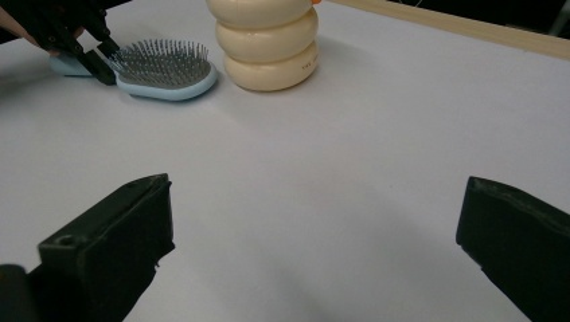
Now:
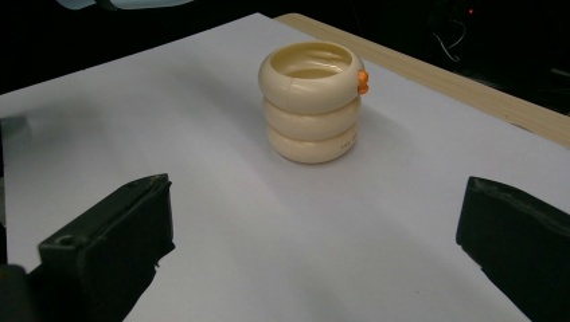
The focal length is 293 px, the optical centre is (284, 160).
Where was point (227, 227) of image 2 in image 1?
[188, 159]
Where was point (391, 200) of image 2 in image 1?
[358, 114]
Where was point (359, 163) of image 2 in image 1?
[323, 86]
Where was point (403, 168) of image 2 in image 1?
[368, 85]
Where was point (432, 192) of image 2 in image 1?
[398, 102]
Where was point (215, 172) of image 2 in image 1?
[172, 112]
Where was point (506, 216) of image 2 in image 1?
on the gripper
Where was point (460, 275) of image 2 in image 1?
[432, 168]
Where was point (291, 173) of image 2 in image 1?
[253, 103]
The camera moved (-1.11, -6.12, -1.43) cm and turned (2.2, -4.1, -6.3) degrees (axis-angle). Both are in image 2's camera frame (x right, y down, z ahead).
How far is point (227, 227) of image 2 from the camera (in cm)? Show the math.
Match in image 1: (188, 159)
Lens distortion: small
Without the rotation = (188, 159) rotated by (-2.2, 4.1, 6.3) degrees = (211, 161)
Shift in y = 161 - 227 = -66 px
Pixels from centre = 161 - 160 = 1 px
Depth = (focal length * move down - pixels from centre * move ahead) / shift = (293 * (-6.12) - 1 * (-1.43)) / (-66) = (-1793.16 - (-1.43)) / (-66) = -1791.73 / (-66) = 27.1 cm
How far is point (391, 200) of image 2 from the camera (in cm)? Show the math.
Match in image 1: (358, 114)
Lens distortion: small
Without the rotation = (358, 114) rotated by (-2.2, 4.1, 6.3) degrees = (384, 134)
Shift in y = 134 - 200 = -66 px
Pixels from centre = 134 - 160 = -26 px
Depth = (focal length * move down - pixels from centre * move ahead) / shift = (293 * (-6.12) - (-26) * (-1.43)) / (-66) = (-1793.16 - 37.18) / (-66) = -1830.34 / (-66) = 27.7 cm
